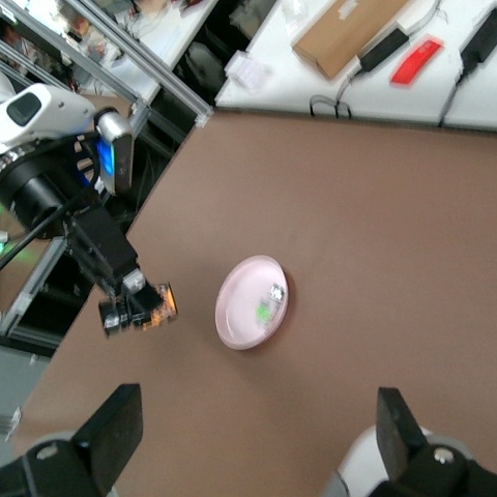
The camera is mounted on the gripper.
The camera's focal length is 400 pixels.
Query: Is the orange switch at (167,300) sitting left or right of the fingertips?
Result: Confirmed: left.
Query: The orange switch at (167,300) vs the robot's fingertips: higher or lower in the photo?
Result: In the photo, the orange switch at (167,300) appears higher than the robot's fingertips.
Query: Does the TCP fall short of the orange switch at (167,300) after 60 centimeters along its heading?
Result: No.
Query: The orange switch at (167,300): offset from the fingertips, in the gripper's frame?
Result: You'd move 13.1 centimeters left, 3.6 centimeters down and 30.9 centimeters forward.
